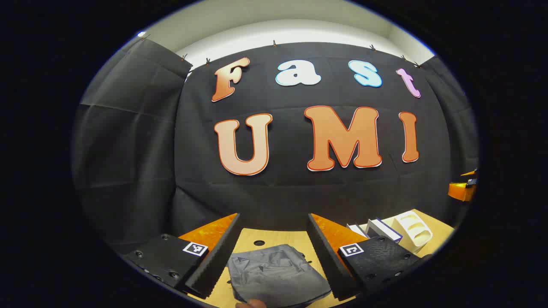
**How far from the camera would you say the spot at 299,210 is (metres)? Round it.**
Looks like 0.62 m.

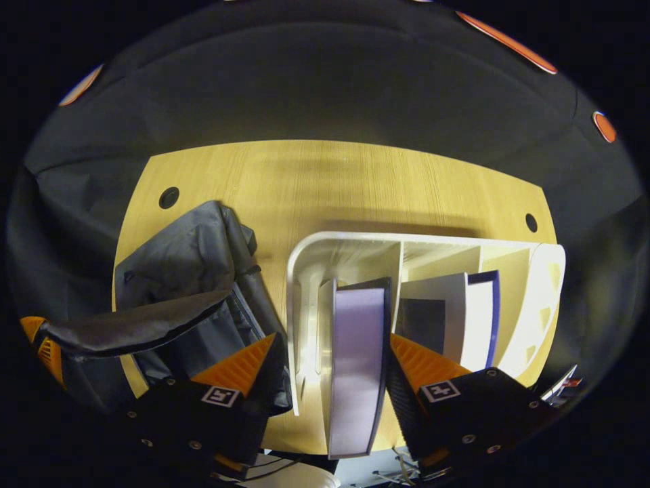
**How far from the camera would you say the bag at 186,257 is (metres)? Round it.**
Looks like 0.30 m.

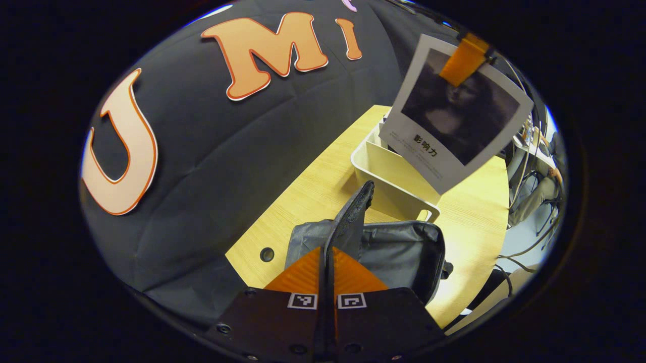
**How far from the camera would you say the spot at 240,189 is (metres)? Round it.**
Looks like 0.44 m.

